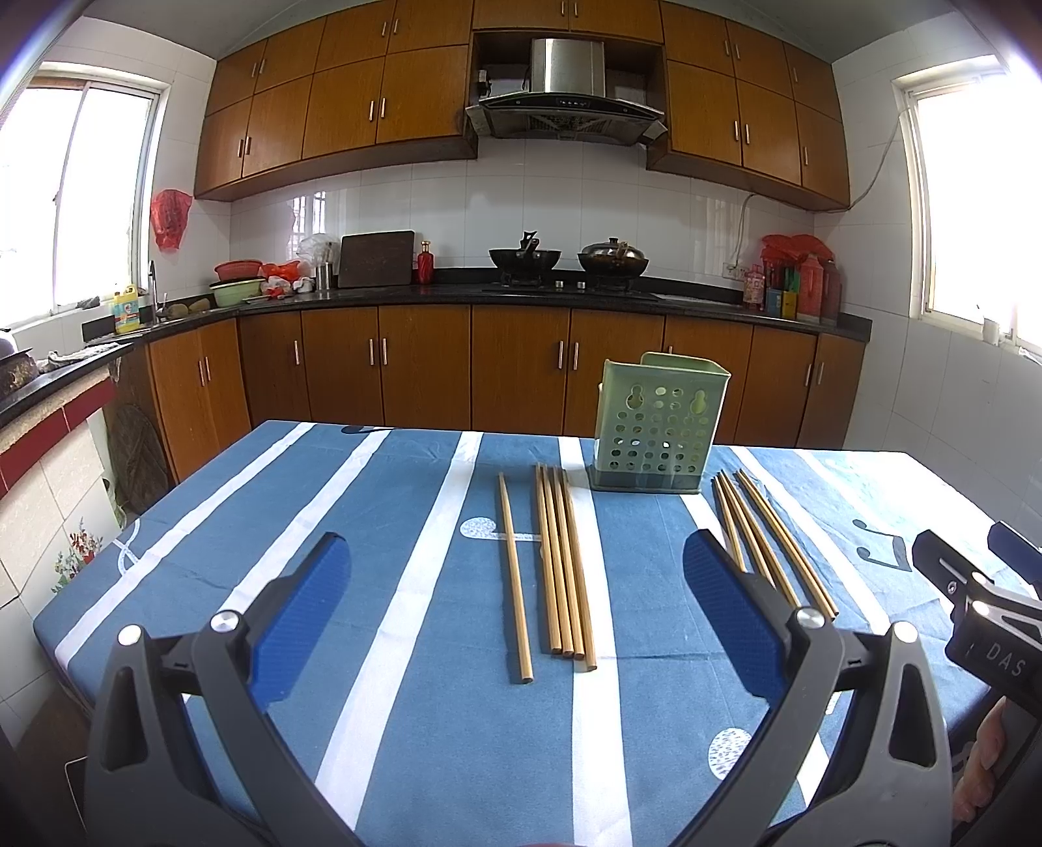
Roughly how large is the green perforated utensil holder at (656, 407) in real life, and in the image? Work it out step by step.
Real size: about 15.6 cm
Opposite edges: (653, 492), (668, 354)
Size in pixels = sqrt((668 - 653)^2 + (492 - 354)^2) = 139 px
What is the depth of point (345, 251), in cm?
185.7
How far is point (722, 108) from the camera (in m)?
1.252
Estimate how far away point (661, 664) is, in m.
0.217
